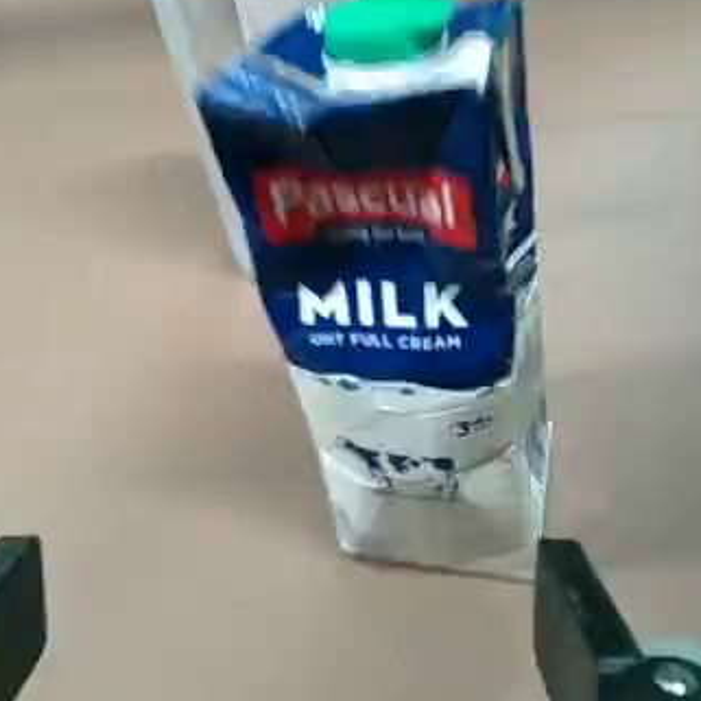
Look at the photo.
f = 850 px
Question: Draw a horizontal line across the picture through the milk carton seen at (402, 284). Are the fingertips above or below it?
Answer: below

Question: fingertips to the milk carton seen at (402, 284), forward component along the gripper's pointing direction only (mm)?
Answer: 72 millimetres

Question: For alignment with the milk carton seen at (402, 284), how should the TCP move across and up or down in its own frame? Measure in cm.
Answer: right by 2.3 centimetres, up by 4.0 centimetres

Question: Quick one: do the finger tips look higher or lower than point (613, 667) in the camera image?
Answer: higher

